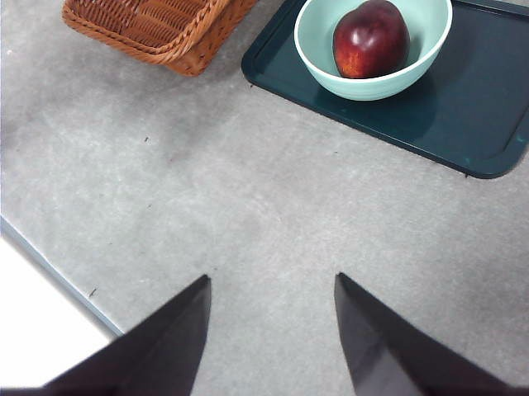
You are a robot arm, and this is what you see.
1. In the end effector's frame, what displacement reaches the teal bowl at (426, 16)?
12.9 centimeters right, 9.9 centimeters up, 24.1 centimeters forward
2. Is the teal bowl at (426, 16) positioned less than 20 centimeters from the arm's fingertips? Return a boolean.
false
